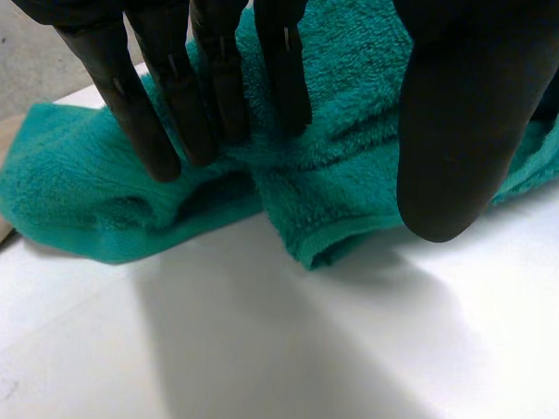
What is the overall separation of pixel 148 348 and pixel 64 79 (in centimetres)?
59.6

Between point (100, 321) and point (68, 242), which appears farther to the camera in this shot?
point (68, 242)

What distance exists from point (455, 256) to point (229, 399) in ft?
0.343

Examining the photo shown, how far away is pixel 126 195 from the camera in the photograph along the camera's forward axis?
0.172m

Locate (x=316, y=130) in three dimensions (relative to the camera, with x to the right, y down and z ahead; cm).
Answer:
(1.4, -3.0, 13.7)

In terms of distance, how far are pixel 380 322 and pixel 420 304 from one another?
0.057ft

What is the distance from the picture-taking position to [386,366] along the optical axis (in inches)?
4.85

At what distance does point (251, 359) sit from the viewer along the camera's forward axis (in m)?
0.132

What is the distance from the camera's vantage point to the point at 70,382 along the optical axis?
0.137m

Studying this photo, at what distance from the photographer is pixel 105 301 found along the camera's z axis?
0.164 metres

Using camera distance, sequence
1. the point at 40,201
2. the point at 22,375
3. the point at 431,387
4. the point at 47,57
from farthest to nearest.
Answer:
the point at 47,57, the point at 40,201, the point at 22,375, the point at 431,387

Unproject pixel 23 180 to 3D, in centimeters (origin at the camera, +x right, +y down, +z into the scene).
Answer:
(-12.7, -1.4, 17.9)

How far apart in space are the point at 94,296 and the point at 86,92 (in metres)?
0.513

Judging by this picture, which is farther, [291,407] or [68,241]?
[68,241]

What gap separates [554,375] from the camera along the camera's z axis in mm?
115

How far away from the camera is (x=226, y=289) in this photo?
0.512 ft

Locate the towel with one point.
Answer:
(353, 124)

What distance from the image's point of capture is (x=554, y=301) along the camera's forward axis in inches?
5.23
